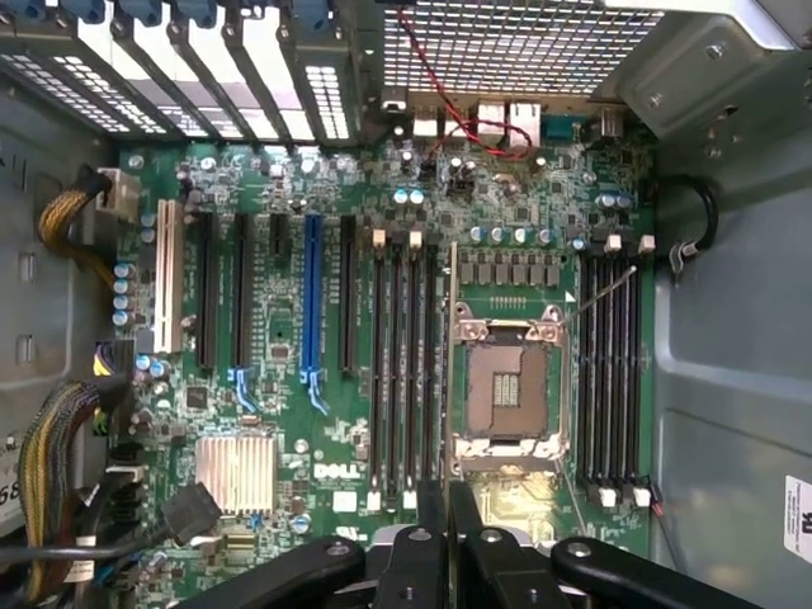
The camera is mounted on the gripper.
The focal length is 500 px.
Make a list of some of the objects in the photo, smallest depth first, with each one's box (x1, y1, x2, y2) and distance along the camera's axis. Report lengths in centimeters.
- yellow black cable bundle: [18, 381, 100, 603]; 21.1 cm
- yellow black cable bundle: [38, 169, 114, 289]; 22.4 cm
- black cable connector: [86, 373, 134, 415]; 23.2 cm
- black cable connector: [0, 483, 222, 565]; 24.1 cm
- silver heatsink: [195, 436, 277, 515]; 28.7 cm
- green motherboard: [115, 128, 653, 609]; 29.0 cm

